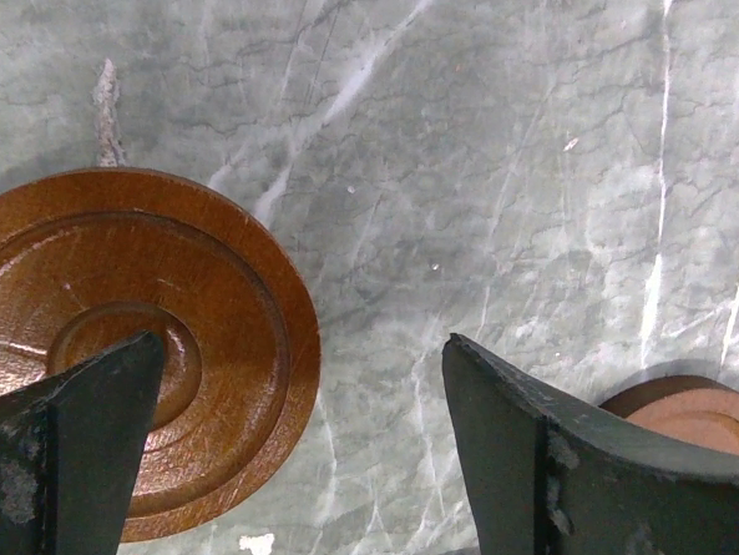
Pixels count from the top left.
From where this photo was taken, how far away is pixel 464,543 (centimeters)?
It's about 20.9 cm away.
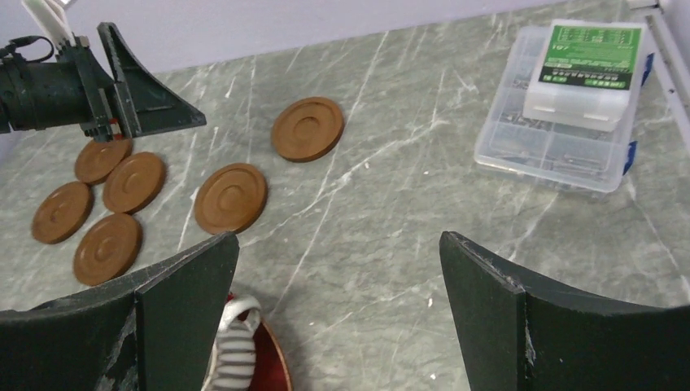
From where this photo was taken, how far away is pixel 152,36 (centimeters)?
It's about 63.1 cm away.
